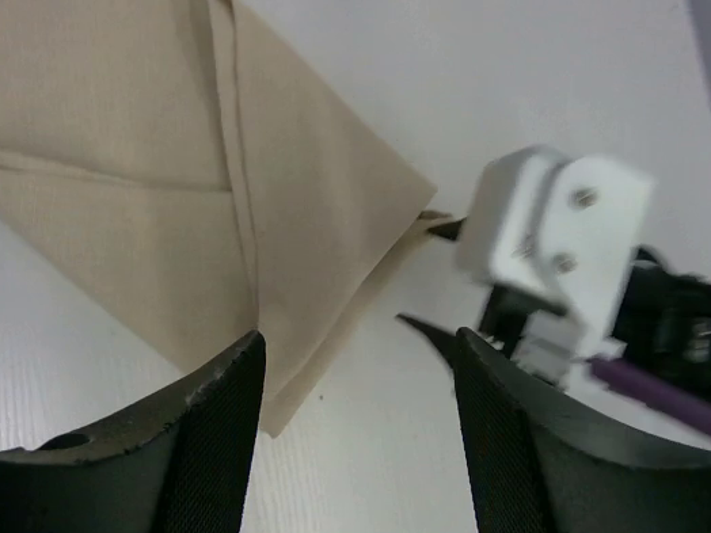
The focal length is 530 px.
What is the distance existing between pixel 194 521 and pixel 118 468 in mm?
33

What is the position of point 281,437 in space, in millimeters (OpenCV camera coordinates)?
(-49, 113, 348)

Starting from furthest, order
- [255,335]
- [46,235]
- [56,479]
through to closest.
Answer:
[46,235], [255,335], [56,479]

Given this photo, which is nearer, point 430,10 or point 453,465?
point 453,465

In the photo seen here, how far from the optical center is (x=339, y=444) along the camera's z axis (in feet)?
1.19

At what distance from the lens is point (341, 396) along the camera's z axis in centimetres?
36.8

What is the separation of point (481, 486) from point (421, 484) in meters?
0.29

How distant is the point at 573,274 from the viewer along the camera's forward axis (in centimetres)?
14.8

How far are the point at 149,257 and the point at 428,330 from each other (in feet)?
0.57

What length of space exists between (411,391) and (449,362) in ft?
0.46

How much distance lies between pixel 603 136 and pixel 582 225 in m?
0.43

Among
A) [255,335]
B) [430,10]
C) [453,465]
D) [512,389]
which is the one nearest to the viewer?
[512,389]

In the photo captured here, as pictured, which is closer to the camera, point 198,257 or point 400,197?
point 198,257

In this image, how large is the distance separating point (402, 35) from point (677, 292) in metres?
0.32

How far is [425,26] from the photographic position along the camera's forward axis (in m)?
0.45

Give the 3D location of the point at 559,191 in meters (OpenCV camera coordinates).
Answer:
(0.055, -0.020, 0.143)

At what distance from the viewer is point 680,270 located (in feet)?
1.78

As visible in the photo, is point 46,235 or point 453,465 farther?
point 453,465

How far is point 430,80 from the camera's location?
0.44 meters

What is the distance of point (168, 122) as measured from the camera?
0.34 metres

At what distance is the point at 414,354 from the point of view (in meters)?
0.40

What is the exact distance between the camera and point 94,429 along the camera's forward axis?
0.08m

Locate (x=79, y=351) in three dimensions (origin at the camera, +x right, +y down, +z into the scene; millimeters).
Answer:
(-159, 49, 305)
